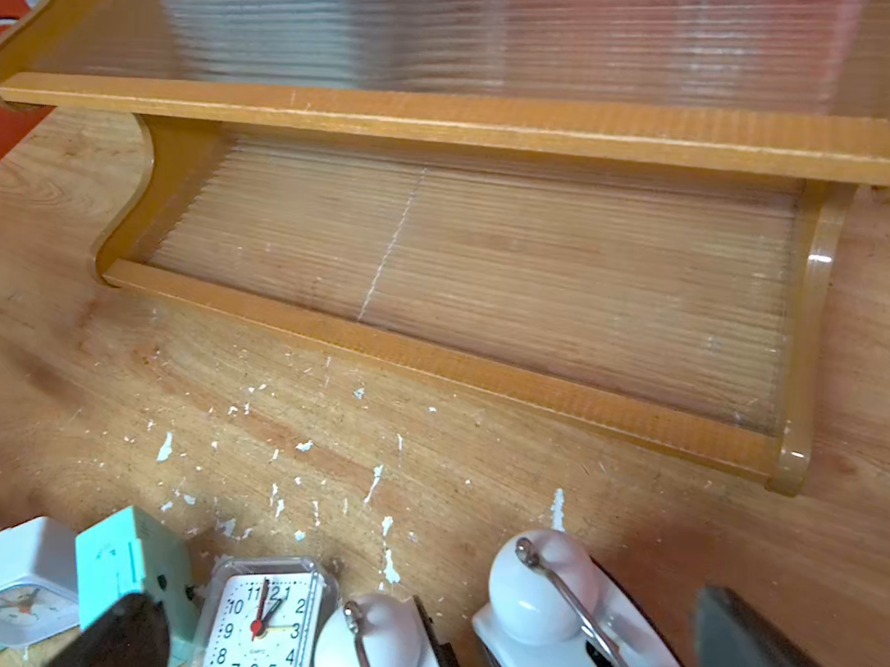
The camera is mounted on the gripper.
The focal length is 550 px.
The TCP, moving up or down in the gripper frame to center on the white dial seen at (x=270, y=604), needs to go 159 millimeters down.
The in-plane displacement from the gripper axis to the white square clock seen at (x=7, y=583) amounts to 209 millimeters left and 150 millimeters down.
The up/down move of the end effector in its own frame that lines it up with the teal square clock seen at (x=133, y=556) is 131 millimeters down.
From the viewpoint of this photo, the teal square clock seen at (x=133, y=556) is 265 millimeters away.
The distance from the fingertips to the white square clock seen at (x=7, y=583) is 285 millimeters.
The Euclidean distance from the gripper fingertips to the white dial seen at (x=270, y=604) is 215 millimeters.
